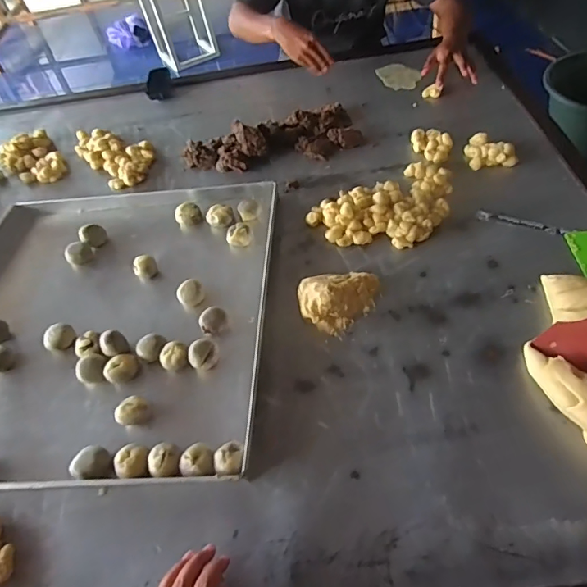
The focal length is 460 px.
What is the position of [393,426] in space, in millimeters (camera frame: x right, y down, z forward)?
(124, 158, 552)

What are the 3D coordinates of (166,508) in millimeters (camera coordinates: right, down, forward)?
(-134, 233, 528)

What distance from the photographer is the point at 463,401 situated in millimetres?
549

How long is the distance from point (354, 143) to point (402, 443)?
0.599 meters

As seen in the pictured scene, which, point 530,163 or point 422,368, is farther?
point 530,163

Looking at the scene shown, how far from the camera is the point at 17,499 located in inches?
22.26

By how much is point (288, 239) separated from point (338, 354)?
0.222 m

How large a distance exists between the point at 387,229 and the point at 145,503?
50.1 cm

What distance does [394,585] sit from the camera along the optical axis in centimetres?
45.5

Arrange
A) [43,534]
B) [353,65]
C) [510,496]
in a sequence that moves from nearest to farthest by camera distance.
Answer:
[510,496], [43,534], [353,65]

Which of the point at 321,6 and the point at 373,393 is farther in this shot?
the point at 321,6

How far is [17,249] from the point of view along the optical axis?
86.2 centimetres

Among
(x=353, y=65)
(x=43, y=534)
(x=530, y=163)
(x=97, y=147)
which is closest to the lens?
(x=43, y=534)

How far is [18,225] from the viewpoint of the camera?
34.55 inches

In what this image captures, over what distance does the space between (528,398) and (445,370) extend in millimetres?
100

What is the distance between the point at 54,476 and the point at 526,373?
1.886ft

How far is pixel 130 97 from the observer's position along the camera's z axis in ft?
3.709

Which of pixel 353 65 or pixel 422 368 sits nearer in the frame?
pixel 422 368

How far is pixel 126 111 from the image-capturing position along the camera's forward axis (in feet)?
3.607

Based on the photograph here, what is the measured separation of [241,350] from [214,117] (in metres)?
0.655

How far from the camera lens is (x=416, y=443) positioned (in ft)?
1.760

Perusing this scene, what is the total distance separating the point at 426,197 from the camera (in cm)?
76.4

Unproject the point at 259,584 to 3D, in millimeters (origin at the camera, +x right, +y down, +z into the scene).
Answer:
(-30, 287, 476)
